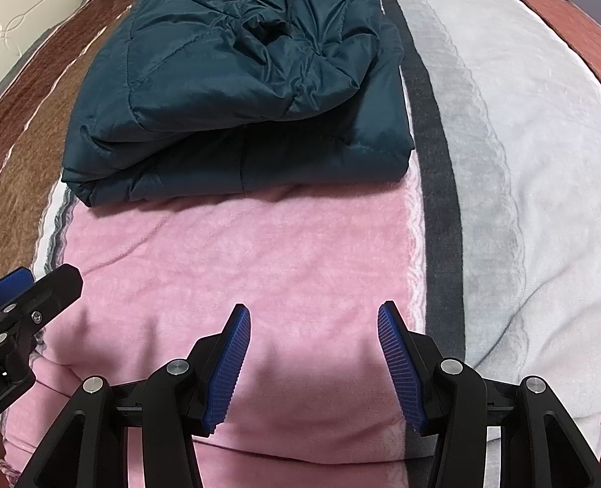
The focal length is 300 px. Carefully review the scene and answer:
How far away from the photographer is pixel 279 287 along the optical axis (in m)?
0.189

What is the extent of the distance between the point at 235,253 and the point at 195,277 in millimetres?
34

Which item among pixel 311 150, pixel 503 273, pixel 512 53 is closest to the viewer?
pixel 503 273

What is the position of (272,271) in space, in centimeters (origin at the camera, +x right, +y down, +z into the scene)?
(-1.8, 1.8, 19.3)

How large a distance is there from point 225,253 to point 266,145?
7.8cm

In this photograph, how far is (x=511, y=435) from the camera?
5.5 cm

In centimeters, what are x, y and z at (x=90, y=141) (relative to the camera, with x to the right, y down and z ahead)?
(-16.3, -7.7, 18.0)

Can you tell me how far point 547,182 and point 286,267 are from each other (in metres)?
0.205

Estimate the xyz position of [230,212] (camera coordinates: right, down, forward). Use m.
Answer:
(-0.050, -0.023, 0.212)

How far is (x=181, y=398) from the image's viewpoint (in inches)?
2.79

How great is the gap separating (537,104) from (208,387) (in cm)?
33.0

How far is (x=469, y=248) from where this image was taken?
16.7 centimetres

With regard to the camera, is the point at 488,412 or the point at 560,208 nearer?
the point at 488,412

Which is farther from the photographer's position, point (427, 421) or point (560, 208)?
point (560, 208)

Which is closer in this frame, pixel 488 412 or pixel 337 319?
pixel 488 412

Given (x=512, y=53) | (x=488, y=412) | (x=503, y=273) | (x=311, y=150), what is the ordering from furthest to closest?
(x=512, y=53) > (x=311, y=150) > (x=503, y=273) > (x=488, y=412)

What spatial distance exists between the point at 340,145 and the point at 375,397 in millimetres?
154

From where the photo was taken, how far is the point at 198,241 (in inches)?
8.23

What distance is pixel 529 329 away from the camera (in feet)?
0.445

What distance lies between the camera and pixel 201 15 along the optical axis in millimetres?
195

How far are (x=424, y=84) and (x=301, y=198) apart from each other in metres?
0.158

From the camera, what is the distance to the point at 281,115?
0.170m

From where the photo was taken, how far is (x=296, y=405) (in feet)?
0.521
